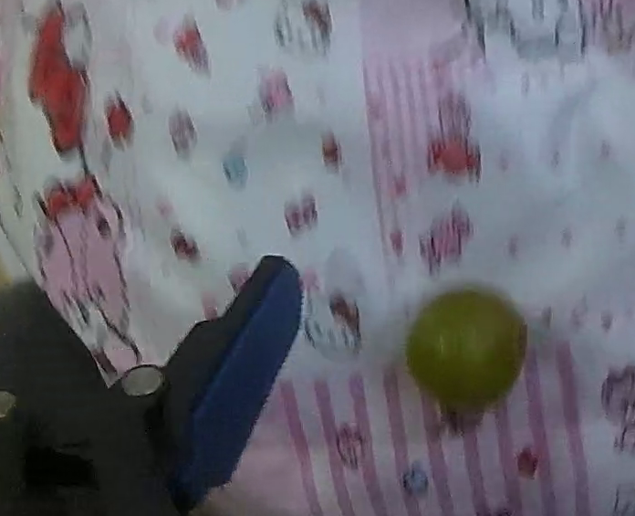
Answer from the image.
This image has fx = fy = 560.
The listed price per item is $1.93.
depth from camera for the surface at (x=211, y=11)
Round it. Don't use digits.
fifteen centimetres
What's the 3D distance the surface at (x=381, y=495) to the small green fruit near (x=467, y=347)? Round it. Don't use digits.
six centimetres
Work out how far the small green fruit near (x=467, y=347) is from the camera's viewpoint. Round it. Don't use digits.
thirteen centimetres
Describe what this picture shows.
A dark gripper jaw with a blue inner pad reaches over a white and pink cloth-like surface printed with cartoon characters, where a small round yellow-green object rests.
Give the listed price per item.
$1.93
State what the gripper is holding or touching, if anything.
The gripper doesn't appear to be holding anything.
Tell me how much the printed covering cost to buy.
I can't tell its price from the photo.
